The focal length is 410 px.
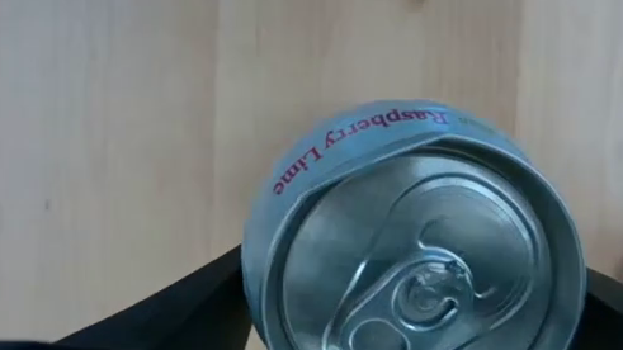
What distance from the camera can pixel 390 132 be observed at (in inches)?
2.85

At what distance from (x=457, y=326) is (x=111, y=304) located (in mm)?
161

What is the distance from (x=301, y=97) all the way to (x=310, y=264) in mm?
121

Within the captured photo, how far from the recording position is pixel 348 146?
73 mm

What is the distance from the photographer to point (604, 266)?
0.617ft

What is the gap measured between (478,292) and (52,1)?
19.8 cm

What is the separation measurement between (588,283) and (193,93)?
0.523 ft

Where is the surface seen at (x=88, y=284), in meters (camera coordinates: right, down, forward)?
(-0.097, 0.048, 0.182)

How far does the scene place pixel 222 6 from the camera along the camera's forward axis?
0.18 m

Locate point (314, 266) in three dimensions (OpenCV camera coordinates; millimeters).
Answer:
(1, 16, 73)

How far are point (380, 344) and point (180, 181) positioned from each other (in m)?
0.13

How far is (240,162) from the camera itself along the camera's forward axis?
0.600 ft

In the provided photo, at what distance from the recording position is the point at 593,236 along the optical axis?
7.39 inches

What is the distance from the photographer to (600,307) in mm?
67

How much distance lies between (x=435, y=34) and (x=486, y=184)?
0.437 ft

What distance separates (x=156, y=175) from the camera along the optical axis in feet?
0.60

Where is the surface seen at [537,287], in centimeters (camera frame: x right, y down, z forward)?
(4.2, 2.1, 7.3)

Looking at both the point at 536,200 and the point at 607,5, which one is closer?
the point at 536,200

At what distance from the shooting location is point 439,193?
0.231 feet

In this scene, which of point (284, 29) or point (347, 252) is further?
point (284, 29)
